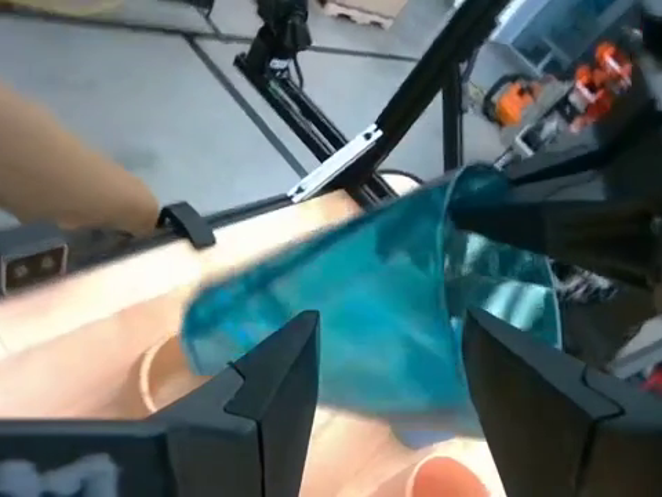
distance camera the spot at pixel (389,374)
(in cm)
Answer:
In camera coordinates, the spot at pixel (389,374) has a depth of 14.9 cm.
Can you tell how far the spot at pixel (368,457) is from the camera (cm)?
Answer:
In this image, the depth of the spot at pixel (368,457) is roughly 40.8 cm.
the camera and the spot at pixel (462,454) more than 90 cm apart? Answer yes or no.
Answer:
No.
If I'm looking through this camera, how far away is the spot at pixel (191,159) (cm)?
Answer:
From the lens, the spot at pixel (191,159) is about 170.8 cm away.
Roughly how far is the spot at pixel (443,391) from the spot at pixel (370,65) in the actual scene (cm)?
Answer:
Between the spot at pixel (443,391) and the spot at pixel (370,65), the distance is 368.5 cm.
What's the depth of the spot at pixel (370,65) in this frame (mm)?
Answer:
Relative to the camera, the spot at pixel (370,65) sits at a depth of 3501 mm.
